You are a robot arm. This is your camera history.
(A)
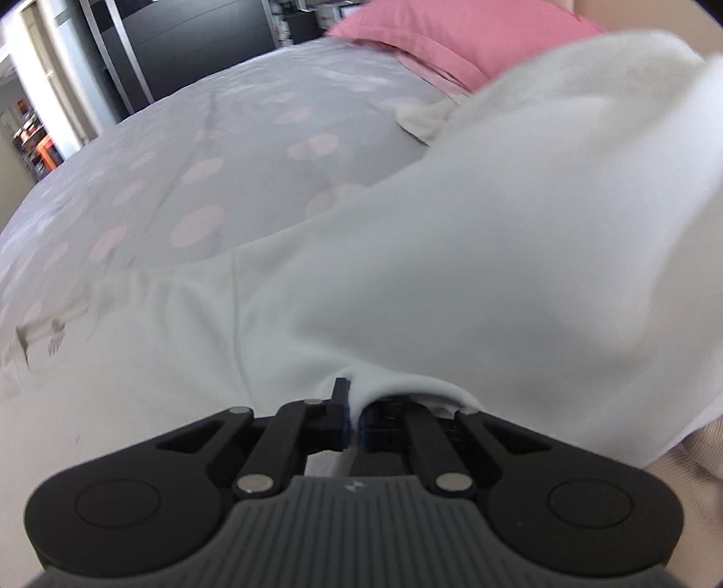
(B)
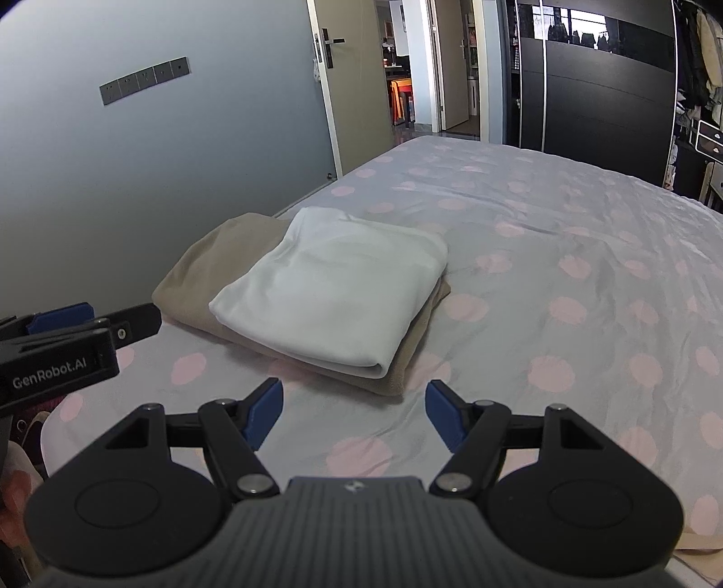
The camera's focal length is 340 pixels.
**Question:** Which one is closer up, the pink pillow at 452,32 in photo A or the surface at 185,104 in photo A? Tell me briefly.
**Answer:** the pink pillow at 452,32 in photo A

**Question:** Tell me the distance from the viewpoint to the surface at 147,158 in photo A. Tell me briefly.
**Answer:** 54.9 cm from the camera.

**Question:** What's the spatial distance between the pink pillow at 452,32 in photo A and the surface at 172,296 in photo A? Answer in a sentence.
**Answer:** It's about 64.8 cm.

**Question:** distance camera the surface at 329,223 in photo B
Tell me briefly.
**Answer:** Looks like 60.6 cm.

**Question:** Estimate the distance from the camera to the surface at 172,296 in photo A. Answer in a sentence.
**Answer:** I'd estimate 28.5 cm.

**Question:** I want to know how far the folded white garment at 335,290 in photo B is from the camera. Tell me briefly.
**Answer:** Roughly 48.5 cm.

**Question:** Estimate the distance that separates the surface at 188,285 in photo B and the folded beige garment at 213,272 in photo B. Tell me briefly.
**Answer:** Looks like 6.3 cm.

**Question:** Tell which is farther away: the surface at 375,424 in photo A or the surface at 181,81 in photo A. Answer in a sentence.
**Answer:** The surface at 181,81 in photo A is deeper.

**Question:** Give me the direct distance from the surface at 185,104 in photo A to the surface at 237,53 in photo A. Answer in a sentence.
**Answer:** The distance is about 136.4 cm.

